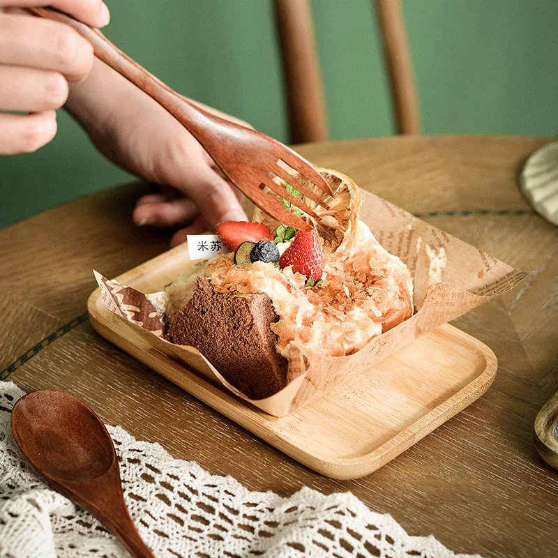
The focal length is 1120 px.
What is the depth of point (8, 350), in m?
0.60
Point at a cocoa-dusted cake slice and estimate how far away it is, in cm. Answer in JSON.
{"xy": [233, 337], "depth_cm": 56.5}
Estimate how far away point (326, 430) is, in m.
0.55
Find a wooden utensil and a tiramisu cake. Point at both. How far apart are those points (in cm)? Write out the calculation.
Wooden utensil: pixel (217, 135), depth ≈ 60.9 cm
Tiramisu cake: pixel (290, 293), depth ≈ 57.3 cm
Gap across the image ≈ 9.4 cm
Depth gap = 60.9 - 57.3 = 3.6 cm
Total distance = sqrt(gap across the image^2 + depth gap^2) = sqrt(9.4^2 + 3.6^2) = 10.1 cm
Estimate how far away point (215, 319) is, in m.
0.57
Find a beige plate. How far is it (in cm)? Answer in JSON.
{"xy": [347, 406], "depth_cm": 56.2}
